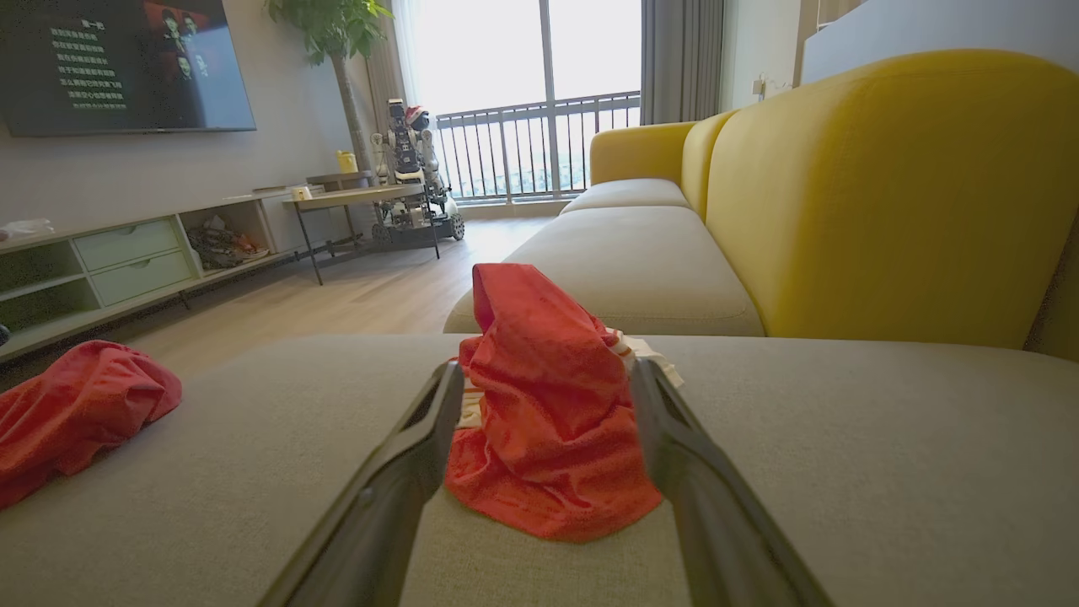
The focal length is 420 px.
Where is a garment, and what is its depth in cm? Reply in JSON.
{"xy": [548, 421], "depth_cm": 26.8}
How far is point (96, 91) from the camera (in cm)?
175.1
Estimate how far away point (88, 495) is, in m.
0.335
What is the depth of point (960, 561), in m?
0.218
